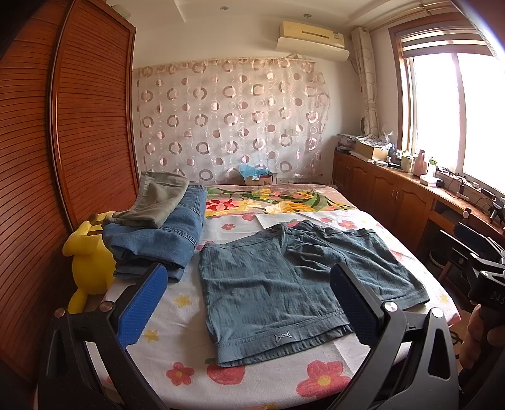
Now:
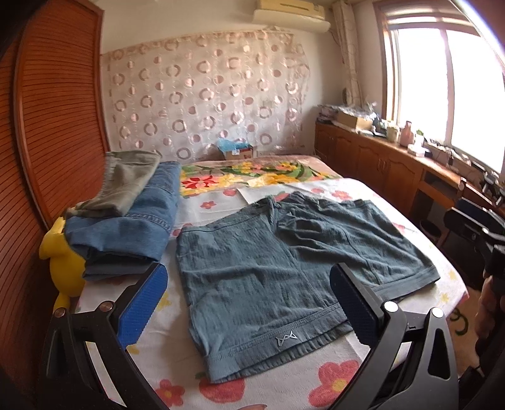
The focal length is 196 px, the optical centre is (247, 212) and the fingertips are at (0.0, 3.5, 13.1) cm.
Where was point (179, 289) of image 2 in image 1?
[199, 292]
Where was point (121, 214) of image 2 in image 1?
[156, 227]
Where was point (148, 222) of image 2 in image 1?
[179, 236]
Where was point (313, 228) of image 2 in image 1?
[316, 252]
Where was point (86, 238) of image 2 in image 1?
[125, 242]
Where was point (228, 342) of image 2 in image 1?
[236, 334]
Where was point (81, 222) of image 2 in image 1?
[119, 228]
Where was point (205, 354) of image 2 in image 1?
[217, 341]
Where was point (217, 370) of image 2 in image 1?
[225, 355]
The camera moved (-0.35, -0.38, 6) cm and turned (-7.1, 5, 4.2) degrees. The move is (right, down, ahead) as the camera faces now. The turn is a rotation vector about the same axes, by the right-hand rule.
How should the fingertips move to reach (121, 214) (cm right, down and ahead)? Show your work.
Same point in image 1: (156, 227)
Lens distortion: too large to triangulate
Depth by eye ~ 22.2 cm
Right of the camera ~ -16.8 cm
Down from the camera ~ 0.2 cm
From the fingertips = (right, down, depth) - fingertips = (-16.8, 0.2, 22.2) - (0.0, 3.5, 13.1) = (-16.8, -3.3, 9.1) cm
Would closing now pinch that exact spot? no
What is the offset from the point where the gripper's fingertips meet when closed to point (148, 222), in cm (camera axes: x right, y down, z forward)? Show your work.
Same point in image 1: (179, 236)
Lens distortion: too large to triangulate
Depth by eye ~ 24.4 cm
Right of the camera ~ -13.5 cm
Down from the camera ~ 1.4 cm
From the fingertips = (right, down, depth) - fingertips = (-13.5, 1.4, 24.4) - (0.0, 3.5, 13.1) = (-13.5, -2.1, 11.3) cm
Would closing now pinch that exact spot? no
